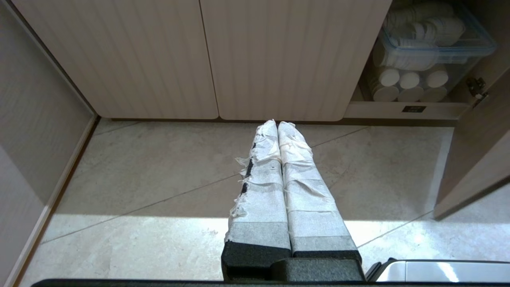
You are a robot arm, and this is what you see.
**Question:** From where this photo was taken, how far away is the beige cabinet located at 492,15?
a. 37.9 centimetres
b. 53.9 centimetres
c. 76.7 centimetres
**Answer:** c. 76.7 centimetres

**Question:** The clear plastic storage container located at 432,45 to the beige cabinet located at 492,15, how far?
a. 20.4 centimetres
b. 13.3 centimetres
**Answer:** a. 20.4 centimetres

